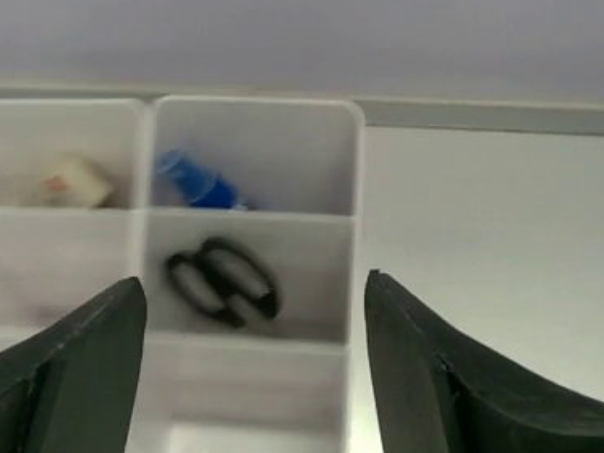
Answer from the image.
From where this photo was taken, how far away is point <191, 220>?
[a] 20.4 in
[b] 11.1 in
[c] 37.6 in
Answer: b
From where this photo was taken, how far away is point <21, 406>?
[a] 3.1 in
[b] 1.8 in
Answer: a
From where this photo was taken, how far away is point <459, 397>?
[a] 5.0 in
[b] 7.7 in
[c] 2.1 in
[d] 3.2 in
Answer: d
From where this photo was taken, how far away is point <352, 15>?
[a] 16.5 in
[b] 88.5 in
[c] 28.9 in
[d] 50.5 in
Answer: a
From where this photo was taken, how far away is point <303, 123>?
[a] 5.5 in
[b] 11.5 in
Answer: b
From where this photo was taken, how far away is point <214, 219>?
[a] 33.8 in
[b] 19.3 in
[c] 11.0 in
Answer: c
